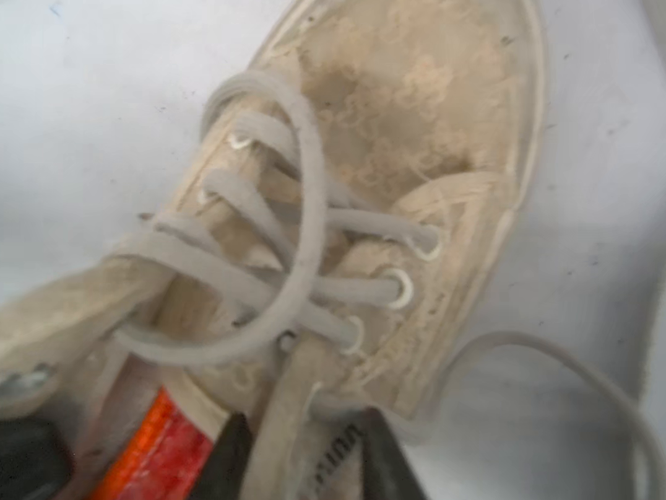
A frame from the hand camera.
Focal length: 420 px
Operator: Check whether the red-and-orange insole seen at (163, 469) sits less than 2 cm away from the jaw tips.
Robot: Nope.
